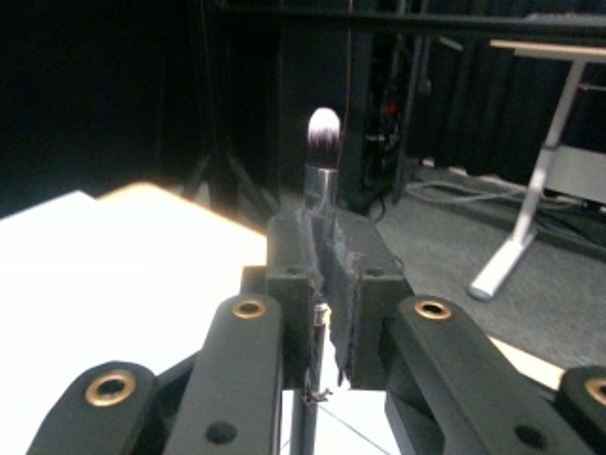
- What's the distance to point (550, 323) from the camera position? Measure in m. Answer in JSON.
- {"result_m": 1.25}
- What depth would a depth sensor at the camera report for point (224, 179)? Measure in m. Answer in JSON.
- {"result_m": 1.54}
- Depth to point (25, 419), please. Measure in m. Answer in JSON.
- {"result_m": 0.26}
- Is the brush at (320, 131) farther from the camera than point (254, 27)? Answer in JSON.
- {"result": false}
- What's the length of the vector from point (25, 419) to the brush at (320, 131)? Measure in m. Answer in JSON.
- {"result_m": 0.29}
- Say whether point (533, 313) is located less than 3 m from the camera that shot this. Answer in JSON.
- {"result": true}
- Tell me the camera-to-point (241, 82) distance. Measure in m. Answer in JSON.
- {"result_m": 1.42}
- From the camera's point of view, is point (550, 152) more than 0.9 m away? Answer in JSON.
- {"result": true}
